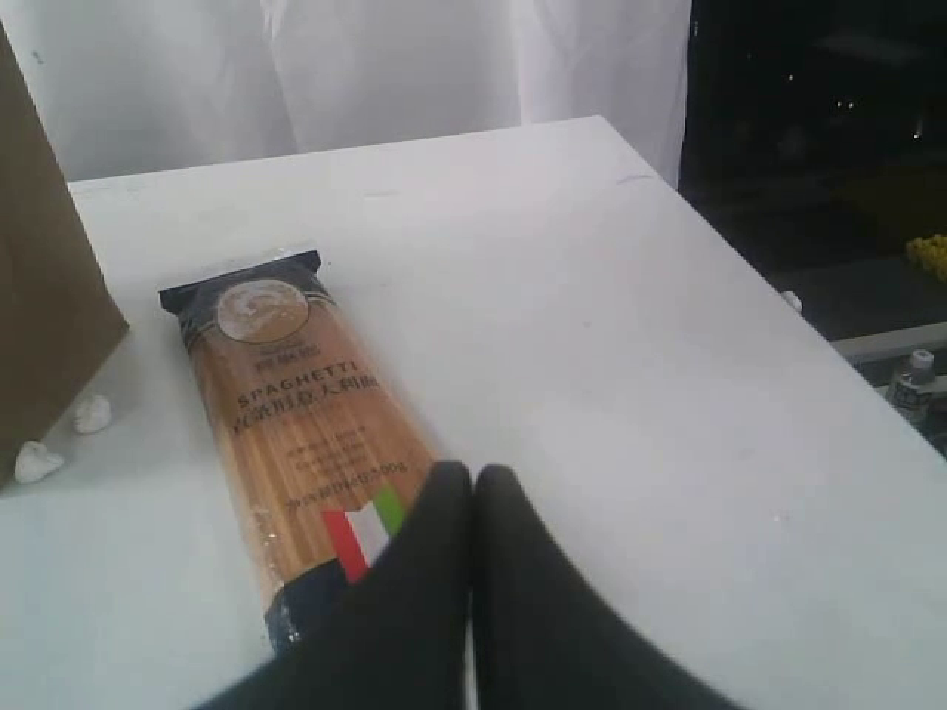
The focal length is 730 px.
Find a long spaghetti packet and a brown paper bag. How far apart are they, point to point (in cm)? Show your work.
Long spaghetti packet: at (327, 462), depth ≈ 32.0 cm
Brown paper bag: at (61, 318), depth ≈ 40.2 cm
Offset in the image plane ≈ 17.3 cm
Depth offset = 40.2 - 32.0 = 8.2 cm
Distance = sqrt(offset in the image plane^2 + depth offset^2) = sqrt(17.3^2 + 8.2^2) = 19.1 cm
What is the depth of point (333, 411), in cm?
34.6
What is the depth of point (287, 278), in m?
0.450
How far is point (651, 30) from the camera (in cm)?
80.6
